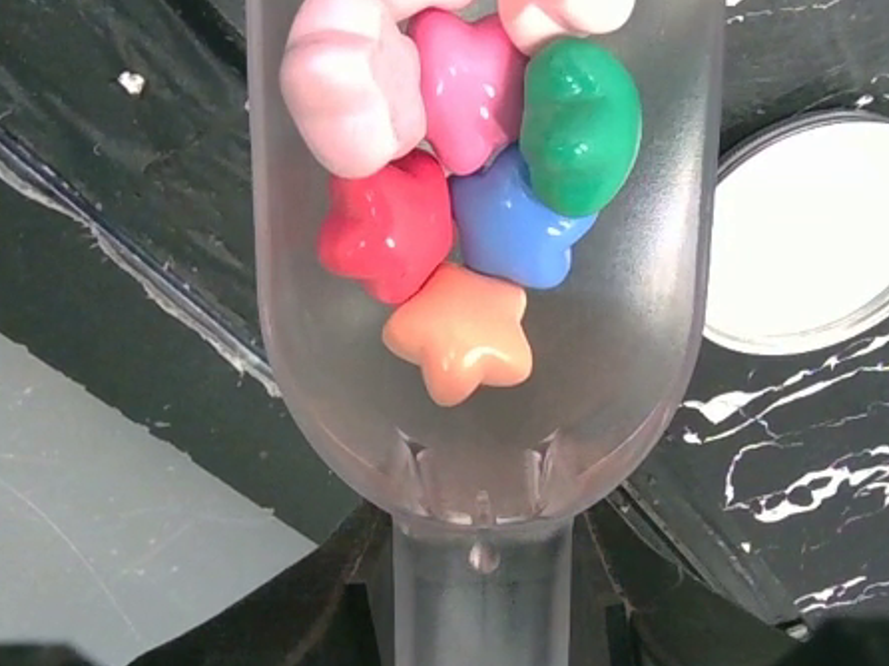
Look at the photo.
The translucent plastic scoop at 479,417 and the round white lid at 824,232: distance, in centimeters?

approximately 19.0 centimeters

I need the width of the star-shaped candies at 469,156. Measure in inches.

approximately 0.5 inches

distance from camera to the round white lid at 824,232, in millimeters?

approximately 264 millimeters

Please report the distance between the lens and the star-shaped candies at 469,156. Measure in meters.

approximately 0.105 meters

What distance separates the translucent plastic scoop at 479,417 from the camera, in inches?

approximately 4.4 inches

